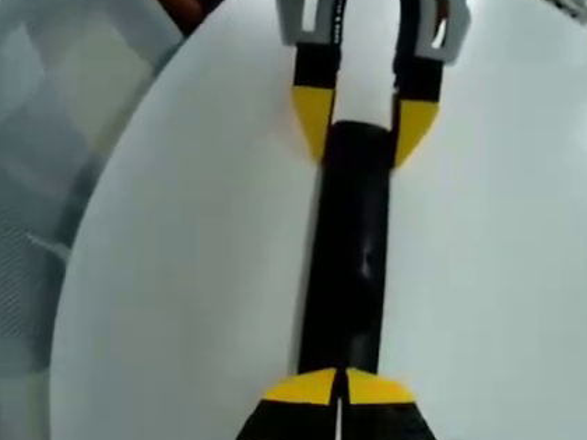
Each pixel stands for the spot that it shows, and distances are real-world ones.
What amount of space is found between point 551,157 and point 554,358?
167 millimetres

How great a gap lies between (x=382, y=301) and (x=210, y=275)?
9.2 centimetres

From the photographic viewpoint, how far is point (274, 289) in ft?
0.503

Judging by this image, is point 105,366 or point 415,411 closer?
point 415,411

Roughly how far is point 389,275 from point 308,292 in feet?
0.150

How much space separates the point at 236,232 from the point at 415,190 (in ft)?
0.359

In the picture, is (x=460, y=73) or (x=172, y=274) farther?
(x=460, y=73)

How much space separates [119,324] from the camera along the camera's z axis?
0.149m

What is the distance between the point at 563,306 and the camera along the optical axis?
13.4 cm

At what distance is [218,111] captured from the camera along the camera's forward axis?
199mm

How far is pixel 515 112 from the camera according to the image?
0.639 ft

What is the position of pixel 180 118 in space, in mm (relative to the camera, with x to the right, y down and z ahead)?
(-85, -74, 199)

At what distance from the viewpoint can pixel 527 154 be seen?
17.8 cm

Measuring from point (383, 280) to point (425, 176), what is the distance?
0.252 feet

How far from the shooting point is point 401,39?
0.394 ft

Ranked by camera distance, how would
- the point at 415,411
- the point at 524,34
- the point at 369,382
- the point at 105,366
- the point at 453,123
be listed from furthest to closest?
the point at 524,34 → the point at 453,123 → the point at 105,366 → the point at 369,382 → the point at 415,411

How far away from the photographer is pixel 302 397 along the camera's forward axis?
0.263ft

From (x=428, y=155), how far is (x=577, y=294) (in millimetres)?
158

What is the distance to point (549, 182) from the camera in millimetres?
169

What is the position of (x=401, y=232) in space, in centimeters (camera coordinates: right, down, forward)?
(6.1, 0.7, 16.1)

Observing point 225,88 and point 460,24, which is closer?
point 460,24

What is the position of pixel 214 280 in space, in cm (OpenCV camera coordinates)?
(-4.4, 3.2, 15.6)

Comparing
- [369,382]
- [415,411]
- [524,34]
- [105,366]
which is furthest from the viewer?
[524,34]
